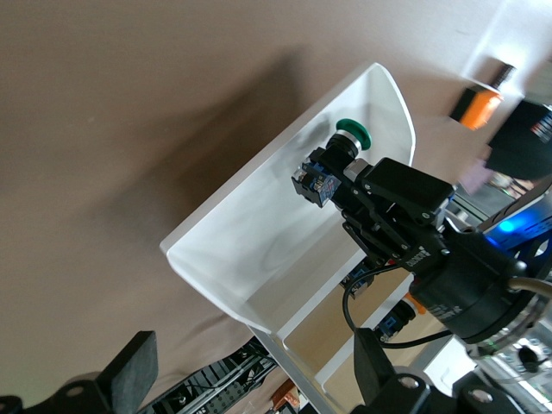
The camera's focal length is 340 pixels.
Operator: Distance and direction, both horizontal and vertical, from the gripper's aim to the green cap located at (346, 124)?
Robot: Right: 7.1 centimetres, then up: 12.8 centimetres.
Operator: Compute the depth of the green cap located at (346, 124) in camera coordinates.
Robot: 30.2 centimetres.
